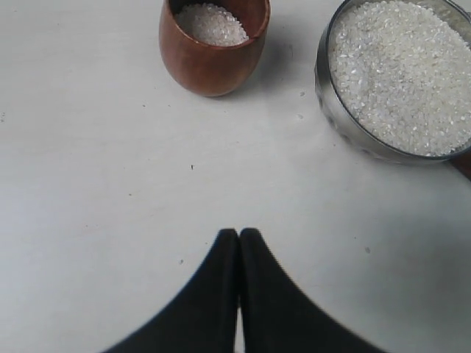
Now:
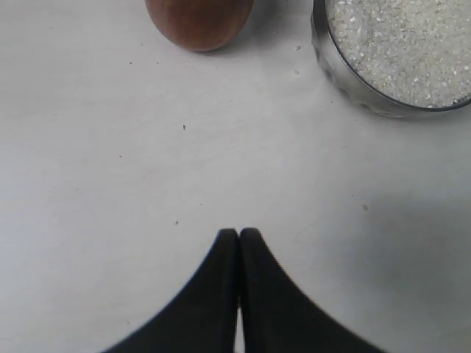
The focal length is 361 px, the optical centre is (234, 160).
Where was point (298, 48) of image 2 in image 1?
[302, 94]
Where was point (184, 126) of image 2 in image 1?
[192, 167]
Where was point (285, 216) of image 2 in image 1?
[289, 257]
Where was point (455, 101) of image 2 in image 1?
[453, 150]
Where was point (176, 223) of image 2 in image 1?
[181, 262]
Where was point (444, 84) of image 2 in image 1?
[442, 133]
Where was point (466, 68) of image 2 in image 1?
[462, 118]
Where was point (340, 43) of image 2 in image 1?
[342, 94]
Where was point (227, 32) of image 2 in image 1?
[236, 80]
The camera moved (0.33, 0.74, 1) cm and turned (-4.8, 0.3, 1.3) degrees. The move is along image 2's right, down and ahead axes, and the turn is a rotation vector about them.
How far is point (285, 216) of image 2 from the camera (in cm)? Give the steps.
In image 1: (289, 257)
Lens distortion: small
With the camera's turn undone = (289, 257) rotated by (4.8, -0.3, -1.3) degrees = (288, 224)
Parallax in y = 224 - 216 = 8 px, too small to triangulate
Depth by eye ≈ 27.2 cm
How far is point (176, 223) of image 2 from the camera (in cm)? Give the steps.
In image 1: (181, 262)
Lens distortion: small
With the camera's turn undone = (181, 262) rotated by (4.8, -0.3, -1.3) degrees = (182, 231)
Parallax in y = 231 - 223 = 8 px, too small to triangulate
Depth by eye ≈ 25.7 cm
